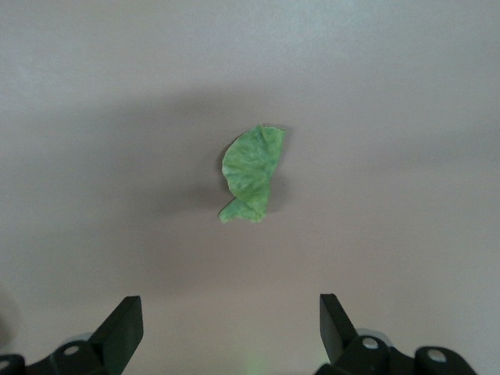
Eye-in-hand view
Along the tool axis, the lettuce at (251, 173) sits beyond the tool tip by 22.0 cm.
Before approaching the lettuce at (251, 173), the arm must first move 1.3 cm to the right and 5.3 cm up.
